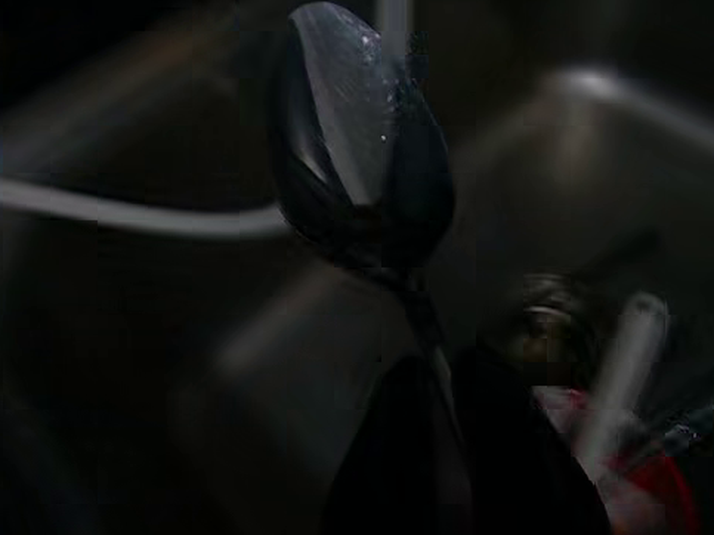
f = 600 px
Question: Q: distance between the point at [695, 331] and the point at [513, 144] in centimetres? Roughly is fine. Leave out the unit.
Answer: 20

Question: Which has the lower depth value, the point at [513, 144] or the point at [3, 382]?
Answer: point at [3, 382]

Question: In this picture, how far from the camera is the point at [506, 183] in centimetres? Roughly is fine. Leave out the unit.
Answer: 47

Question: Quick one: depth of the point at [597, 382] in centimetres? Roughly is fine. Leave out the unit.
Answer: 32

Question: Give the depth of the point at [695, 331] relative to the camera. Report lengths in centimetres. Roughly is fine. Leave out the unit.
Answer: 38

Question: Depth of the point at [646, 423] from the viewer in centimetres? Roughly is fine. Leave out the unit.
Answer: 31

